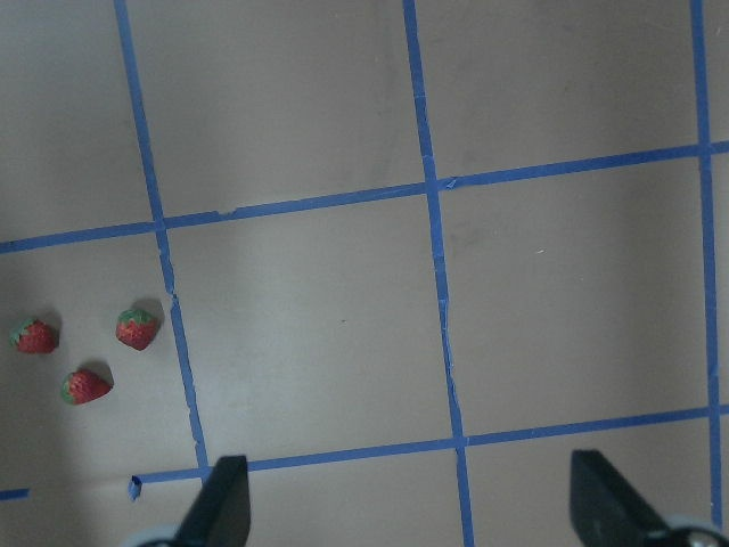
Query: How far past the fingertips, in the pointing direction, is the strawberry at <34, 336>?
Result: 297 mm
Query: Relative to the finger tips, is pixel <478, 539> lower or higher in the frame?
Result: lower
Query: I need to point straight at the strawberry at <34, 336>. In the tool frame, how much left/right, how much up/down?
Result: 305 mm left; 27 mm down
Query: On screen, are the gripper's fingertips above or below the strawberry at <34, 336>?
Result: below
